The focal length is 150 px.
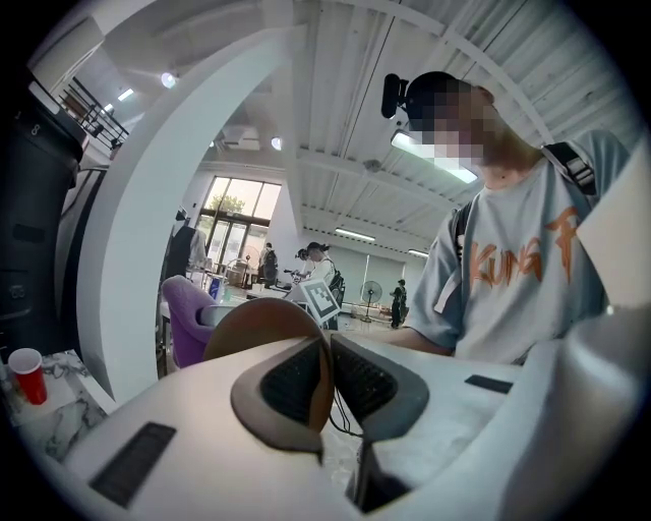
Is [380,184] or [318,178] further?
[318,178]

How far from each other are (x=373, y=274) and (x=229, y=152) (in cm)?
625.6

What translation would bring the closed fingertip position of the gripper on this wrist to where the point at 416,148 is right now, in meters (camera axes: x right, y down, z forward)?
(0.917, -1.182, 1.087)

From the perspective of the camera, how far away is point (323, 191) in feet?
9.347

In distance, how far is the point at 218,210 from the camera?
466.6 centimetres

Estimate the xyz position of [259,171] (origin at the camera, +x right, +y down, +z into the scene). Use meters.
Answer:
(-2.182, -3.055, 4.604)

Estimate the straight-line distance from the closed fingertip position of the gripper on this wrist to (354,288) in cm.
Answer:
455.1

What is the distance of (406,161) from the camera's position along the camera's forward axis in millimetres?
1713

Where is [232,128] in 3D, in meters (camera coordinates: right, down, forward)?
(-2.547, -3.689, 3.118)

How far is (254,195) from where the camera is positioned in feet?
15.973

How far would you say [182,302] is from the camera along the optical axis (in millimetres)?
114

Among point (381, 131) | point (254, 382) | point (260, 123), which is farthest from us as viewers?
point (260, 123)

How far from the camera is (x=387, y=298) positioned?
14.440 feet

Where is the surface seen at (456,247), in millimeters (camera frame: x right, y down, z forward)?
(349, -34, 333)

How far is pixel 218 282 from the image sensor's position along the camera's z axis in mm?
886

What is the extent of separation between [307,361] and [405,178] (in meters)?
2.684

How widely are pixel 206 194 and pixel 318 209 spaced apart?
431.2cm

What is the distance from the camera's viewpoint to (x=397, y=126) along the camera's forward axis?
124.8cm

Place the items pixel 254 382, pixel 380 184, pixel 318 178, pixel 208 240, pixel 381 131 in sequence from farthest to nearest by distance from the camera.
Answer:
pixel 208 240 → pixel 318 178 → pixel 380 184 → pixel 381 131 → pixel 254 382

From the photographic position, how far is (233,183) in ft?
15.650

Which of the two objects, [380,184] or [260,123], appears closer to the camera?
[380,184]

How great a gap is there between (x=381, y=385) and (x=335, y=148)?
92.74 inches

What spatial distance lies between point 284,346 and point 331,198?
128.81 inches

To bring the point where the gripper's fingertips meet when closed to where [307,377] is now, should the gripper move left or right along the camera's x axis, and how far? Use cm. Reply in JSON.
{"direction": "left", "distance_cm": 1.8}

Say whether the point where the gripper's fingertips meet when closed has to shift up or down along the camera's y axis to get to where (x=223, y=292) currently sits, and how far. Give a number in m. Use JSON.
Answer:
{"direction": "down", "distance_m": 0.177}

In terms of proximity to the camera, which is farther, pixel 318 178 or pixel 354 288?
pixel 354 288

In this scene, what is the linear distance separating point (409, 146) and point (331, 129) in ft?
3.074
